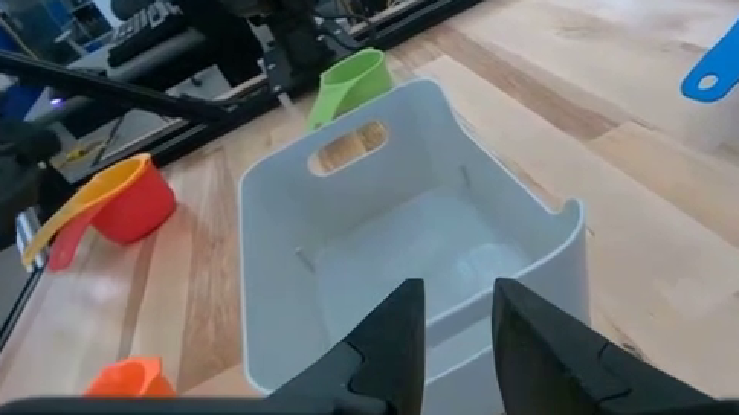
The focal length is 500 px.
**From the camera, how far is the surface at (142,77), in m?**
1.000 metres

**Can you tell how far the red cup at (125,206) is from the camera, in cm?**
50.8 centimetres

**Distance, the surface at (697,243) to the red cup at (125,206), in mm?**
488 millimetres

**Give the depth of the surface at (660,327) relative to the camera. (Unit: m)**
0.209 metres

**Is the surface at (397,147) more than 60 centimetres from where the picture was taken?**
no

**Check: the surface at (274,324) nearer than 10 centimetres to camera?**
no

